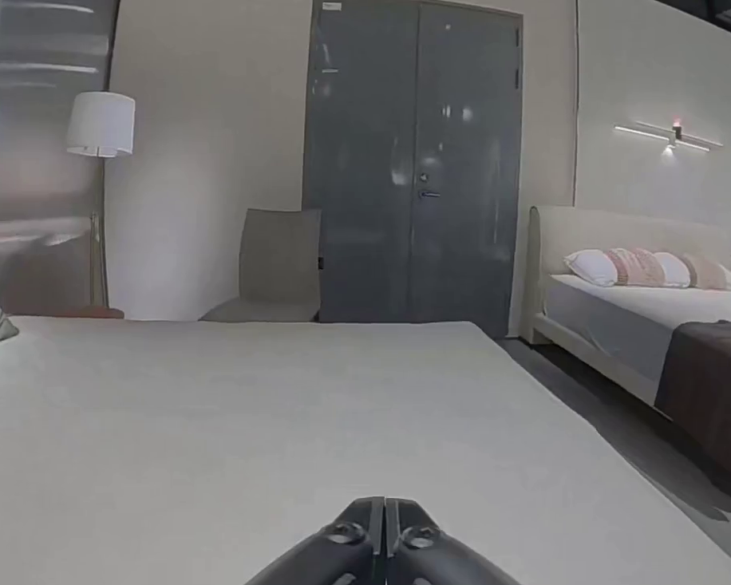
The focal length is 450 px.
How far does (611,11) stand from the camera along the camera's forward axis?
8.876 feet

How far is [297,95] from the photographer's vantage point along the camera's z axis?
2.718 meters

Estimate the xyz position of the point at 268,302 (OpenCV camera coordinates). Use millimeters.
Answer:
(-437, 45, 2012)

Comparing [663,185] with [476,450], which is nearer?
[476,450]

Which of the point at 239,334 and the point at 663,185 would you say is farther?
the point at 663,185

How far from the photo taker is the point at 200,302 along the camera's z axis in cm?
285.7

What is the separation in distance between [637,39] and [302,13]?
8.270ft

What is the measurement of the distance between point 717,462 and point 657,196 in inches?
97.80

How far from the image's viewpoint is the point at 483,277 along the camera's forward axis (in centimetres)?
305.4

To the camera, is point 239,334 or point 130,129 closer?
point 239,334

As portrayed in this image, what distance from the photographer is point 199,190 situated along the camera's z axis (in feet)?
9.009

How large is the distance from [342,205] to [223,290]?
948 millimetres

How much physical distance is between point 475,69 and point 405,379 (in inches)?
101.13

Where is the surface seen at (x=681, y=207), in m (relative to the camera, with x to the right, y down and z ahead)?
(2.514, -0.709, 3.013)

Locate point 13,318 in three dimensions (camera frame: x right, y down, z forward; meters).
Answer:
(-1.233, 0.081, 1.280)

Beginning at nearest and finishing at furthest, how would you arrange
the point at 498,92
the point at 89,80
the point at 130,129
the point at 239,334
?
1. the point at 239,334
2. the point at 130,129
3. the point at 89,80
4. the point at 498,92

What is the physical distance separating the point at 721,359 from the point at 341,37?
9.049 feet

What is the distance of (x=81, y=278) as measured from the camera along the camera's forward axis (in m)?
2.437

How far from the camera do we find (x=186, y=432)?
67.7cm

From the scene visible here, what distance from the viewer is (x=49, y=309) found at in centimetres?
212.1

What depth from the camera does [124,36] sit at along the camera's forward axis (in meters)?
2.522

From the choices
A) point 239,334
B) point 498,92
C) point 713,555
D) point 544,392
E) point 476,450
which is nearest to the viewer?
point 713,555

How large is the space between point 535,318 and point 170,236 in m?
2.460
